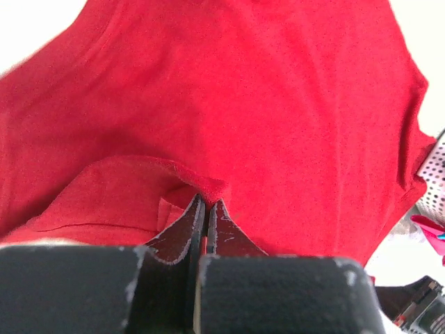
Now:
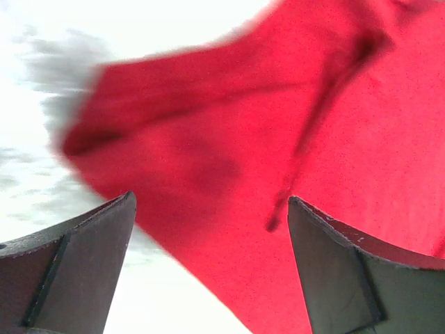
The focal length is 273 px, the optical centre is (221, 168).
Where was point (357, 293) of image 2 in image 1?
on the gripper
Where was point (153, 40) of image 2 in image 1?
out of view
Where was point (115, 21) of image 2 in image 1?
out of view
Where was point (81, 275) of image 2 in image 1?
on the gripper
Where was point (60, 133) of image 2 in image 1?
out of view
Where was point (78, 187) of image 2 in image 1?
out of view
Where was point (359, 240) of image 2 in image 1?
on the gripper
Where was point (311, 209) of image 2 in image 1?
on the gripper
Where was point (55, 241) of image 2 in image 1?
on the gripper
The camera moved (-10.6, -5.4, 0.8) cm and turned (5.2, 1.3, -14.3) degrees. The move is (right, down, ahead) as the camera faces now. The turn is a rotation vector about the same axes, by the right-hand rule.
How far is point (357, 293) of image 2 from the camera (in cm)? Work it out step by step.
Match in image 1: it moves with the camera, so can't triangulate
Estimated depth: about 7.3 cm
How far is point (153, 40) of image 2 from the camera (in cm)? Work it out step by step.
Match in image 1: out of view, so can't triangulate
Estimated depth: about 15.4 cm
